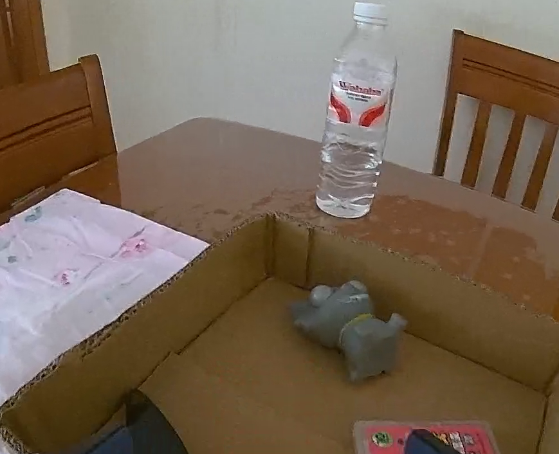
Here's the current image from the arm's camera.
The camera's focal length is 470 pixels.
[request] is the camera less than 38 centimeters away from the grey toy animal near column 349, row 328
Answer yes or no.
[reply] Yes
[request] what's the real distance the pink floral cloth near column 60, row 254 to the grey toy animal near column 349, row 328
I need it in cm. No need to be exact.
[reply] Roughly 29 centimeters.
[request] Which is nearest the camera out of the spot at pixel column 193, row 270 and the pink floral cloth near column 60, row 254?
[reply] The nearer one is the spot at pixel column 193, row 270.
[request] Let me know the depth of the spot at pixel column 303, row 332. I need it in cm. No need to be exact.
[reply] About 33 centimeters from the camera.
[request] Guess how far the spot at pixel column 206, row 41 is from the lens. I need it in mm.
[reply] I'd estimate 1451 millimeters.
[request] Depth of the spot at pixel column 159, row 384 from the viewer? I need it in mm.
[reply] That's 283 millimeters.
